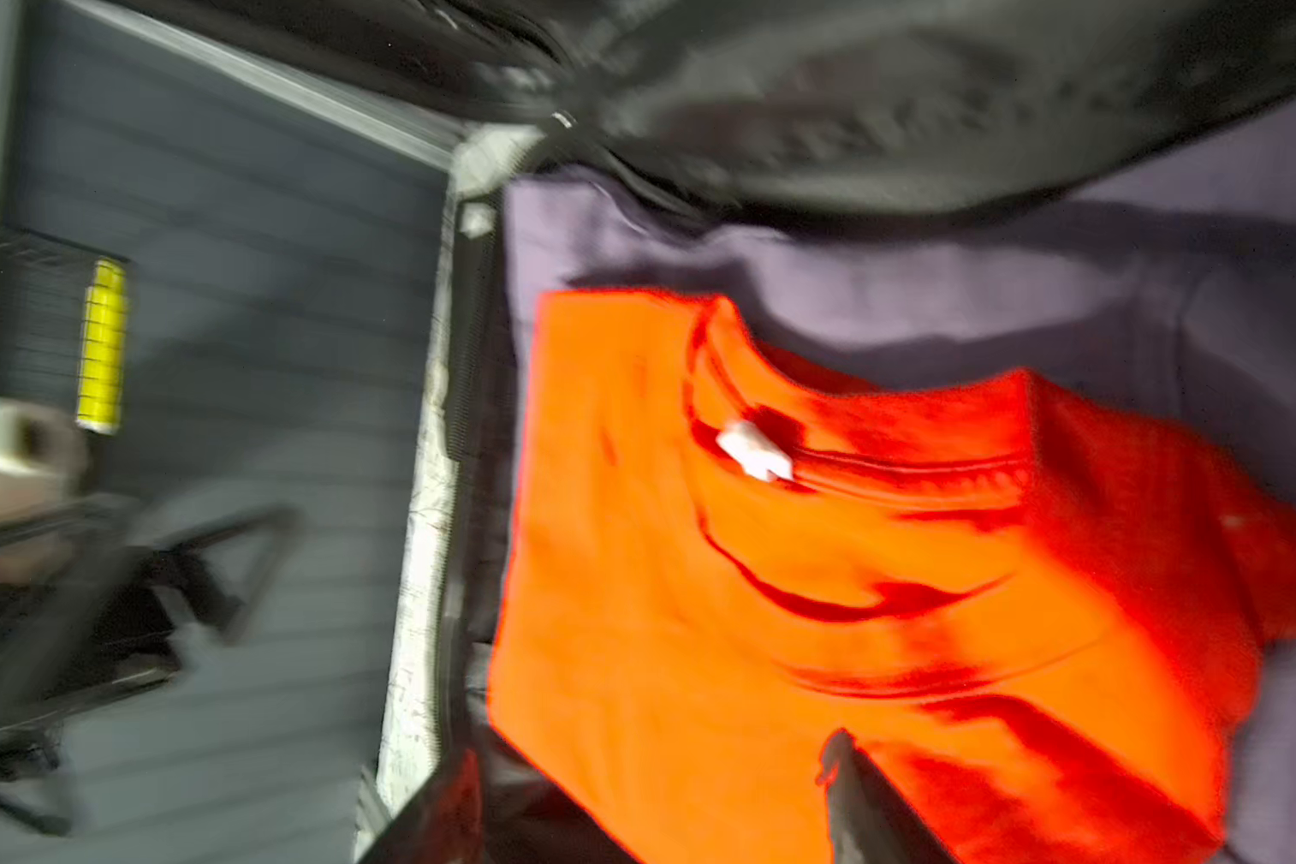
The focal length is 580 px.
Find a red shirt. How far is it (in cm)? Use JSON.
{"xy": [998, 629], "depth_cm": 14.8}
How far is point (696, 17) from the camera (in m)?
0.186
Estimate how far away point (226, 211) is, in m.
0.580
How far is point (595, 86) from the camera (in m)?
0.230
